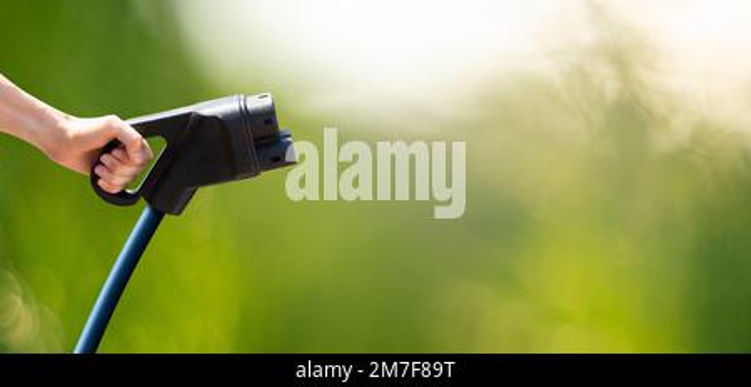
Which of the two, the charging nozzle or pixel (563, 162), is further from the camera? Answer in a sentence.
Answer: Between the charging nozzle and pixel (563, 162), the one lying at greater depth is pixel (563, 162).
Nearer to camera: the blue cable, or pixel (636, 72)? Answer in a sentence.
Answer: Between pixel (636, 72) and the blue cable, the nearer to the camera turns out to be the blue cable.
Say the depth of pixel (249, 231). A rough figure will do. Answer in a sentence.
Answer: From the look of it, pixel (249, 231) is 2.6 m from the camera.
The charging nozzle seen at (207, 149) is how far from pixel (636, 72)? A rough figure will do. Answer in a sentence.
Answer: Pixel (636, 72) and the charging nozzle seen at (207, 149) are 1.0 m apart.
